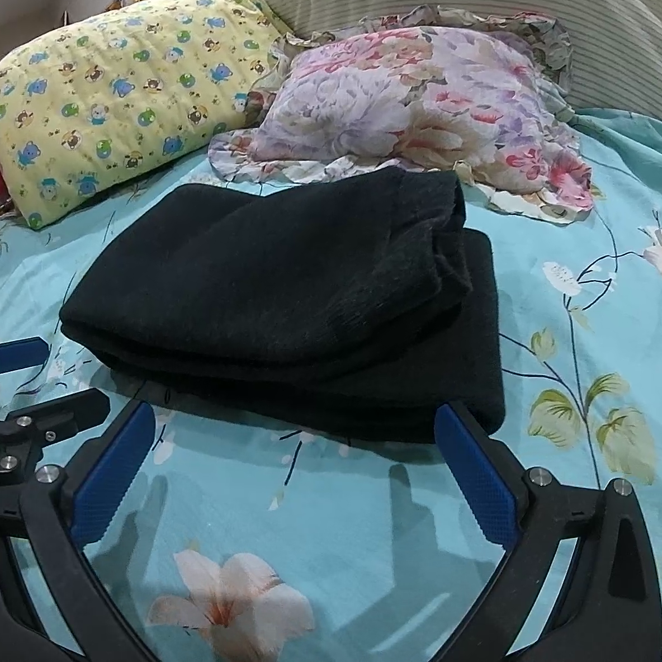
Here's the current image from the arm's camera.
Would you mind estimating how wide the black pants is?
12.4 cm.
Which of the black pants and the floral ruffled pillow is the camera farther from?
The floral ruffled pillow.
